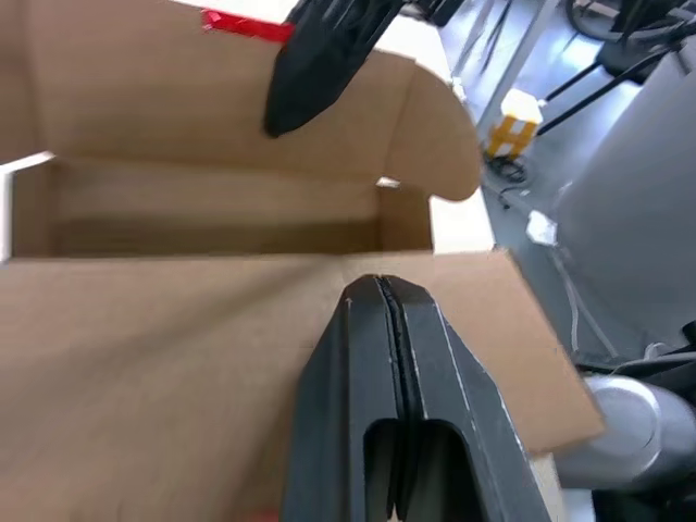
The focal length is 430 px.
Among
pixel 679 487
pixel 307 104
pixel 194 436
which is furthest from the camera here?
pixel 679 487

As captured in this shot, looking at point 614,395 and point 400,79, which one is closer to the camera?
point 400,79

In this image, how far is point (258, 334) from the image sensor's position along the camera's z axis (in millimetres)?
96

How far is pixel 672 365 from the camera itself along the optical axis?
38.2 cm

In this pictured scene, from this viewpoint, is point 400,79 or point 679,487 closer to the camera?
point 400,79

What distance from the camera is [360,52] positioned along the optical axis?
0.521 feet

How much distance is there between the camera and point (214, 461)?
0.076 meters

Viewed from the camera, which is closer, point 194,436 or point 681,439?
point 194,436

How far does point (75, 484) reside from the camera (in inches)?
2.90

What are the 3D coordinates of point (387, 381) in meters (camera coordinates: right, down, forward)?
(0.006, 0.017, 0.062)

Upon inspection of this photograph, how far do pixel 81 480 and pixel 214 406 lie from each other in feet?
0.082

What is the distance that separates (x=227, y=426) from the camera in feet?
0.268

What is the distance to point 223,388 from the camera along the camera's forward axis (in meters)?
0.087

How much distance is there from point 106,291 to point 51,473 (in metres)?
0.038

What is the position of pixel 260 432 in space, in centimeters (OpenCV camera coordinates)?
(-1.6, 3.2, 8.1)

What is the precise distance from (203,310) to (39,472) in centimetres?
4.1

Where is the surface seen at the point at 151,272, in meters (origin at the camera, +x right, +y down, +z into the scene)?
(-0.047, 0.002, 0.102)

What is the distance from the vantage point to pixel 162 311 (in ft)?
0.315

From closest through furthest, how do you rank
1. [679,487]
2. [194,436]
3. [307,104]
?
[194,436]
[307,104]
[679,487]

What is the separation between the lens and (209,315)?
98mm

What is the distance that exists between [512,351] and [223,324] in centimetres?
7.6

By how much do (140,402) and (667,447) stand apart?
1.252 feet
